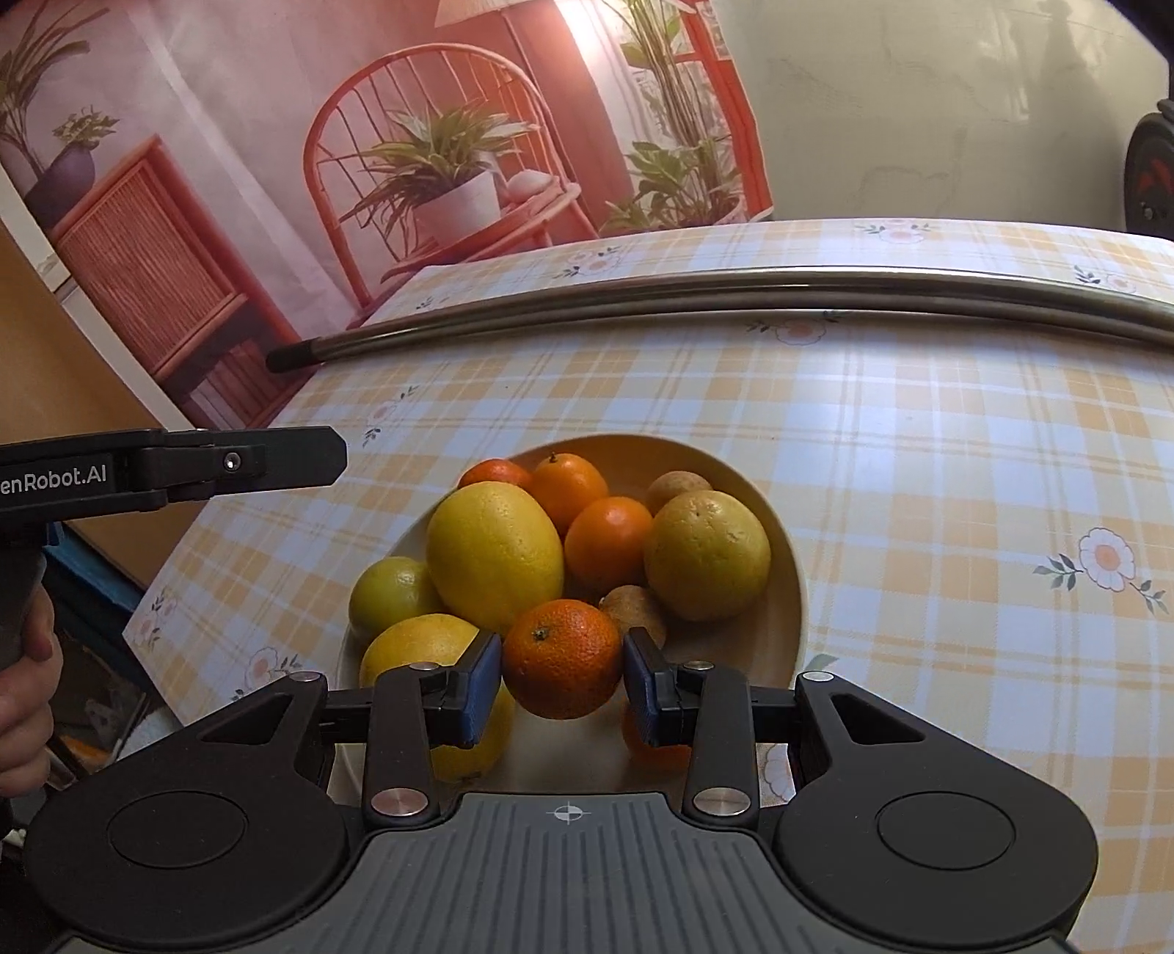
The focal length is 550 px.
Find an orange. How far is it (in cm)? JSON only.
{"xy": [564, 650], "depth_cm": 12.4}
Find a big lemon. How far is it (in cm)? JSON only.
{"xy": [495, 548], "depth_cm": 20.0}
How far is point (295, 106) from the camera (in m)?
0.538
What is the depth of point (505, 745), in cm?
18.9
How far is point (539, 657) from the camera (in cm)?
12.5
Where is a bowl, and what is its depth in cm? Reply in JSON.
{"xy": [580, 756], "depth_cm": 18.6}
